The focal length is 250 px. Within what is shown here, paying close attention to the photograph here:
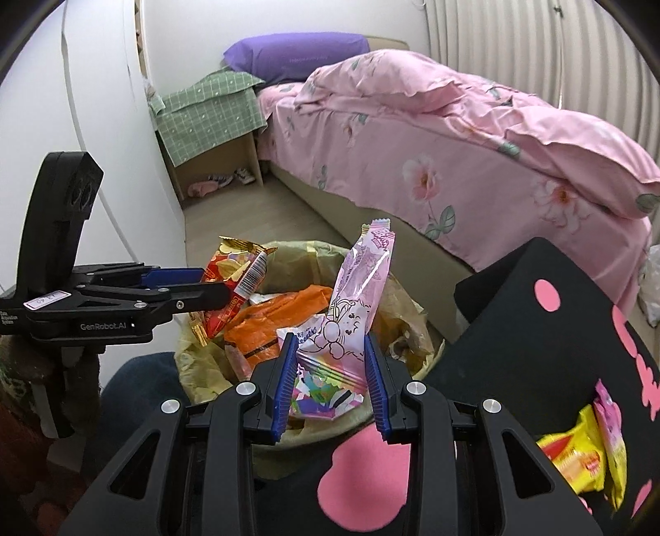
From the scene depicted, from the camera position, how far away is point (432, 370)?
162mm

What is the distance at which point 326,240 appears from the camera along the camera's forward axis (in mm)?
1109

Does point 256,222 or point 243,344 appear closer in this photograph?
point 243,344

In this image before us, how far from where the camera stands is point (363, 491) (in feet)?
0.354

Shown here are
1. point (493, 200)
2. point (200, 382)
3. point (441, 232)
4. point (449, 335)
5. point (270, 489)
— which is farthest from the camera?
point (449, 335)

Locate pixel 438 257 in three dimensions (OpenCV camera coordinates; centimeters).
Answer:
(26.1, -4.8, 58.1)

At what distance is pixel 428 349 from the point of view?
0.172m

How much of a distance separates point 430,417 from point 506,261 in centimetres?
38.8

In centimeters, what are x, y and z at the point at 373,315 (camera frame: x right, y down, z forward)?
(2.1, 1.8, 12.1)

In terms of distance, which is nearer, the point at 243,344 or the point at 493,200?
the point at 243,344

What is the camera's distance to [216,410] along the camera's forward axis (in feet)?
0.210

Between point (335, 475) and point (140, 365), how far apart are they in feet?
0.867

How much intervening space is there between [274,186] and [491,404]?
1696 millimetres

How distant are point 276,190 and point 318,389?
1528 mm

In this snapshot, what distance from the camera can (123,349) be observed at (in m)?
0.317

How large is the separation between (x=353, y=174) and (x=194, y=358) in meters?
0.723

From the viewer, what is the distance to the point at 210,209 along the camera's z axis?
4.824 feet

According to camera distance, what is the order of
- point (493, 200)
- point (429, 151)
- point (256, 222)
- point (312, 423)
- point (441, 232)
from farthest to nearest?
point (256, 222) → point (441, 232) → point (429, 151) → point (493, 200) → point (312, 423)

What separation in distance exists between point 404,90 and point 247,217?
44.64 inches

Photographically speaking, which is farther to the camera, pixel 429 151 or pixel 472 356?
pixel 429 151

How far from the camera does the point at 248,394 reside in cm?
7.3

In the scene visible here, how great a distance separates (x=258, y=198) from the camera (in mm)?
1486

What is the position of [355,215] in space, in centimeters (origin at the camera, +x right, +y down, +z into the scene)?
(8.7, -21.6, 86.9)
